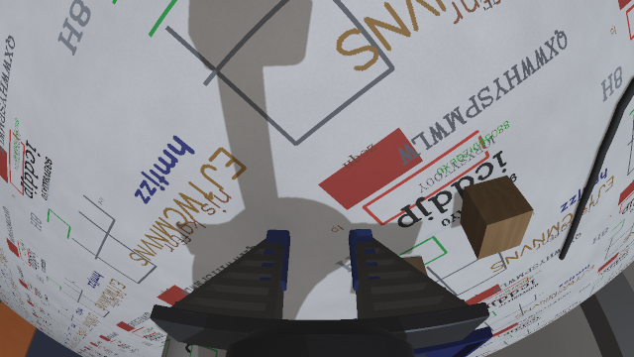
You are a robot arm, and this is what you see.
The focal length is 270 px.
**Question:** left or right to line up w/ the cube near <494, 216>? Reply in plain English.
**Answer:** Relative to the gripper, the cube near <494, 216> is on the right.

**Question:** How close are the fingertips to point <604, 117>, distance-wise? Reply in plain English.
**Answer:** Measured from the fingertips, point <604, 117> is 6.3 in away.

**Question:** whats the distance gripper tips -> point <83, 4>
Reply in plain English.
**Answer:** Point <83, 4> sits 5.2 in from the gripper's fingertips.

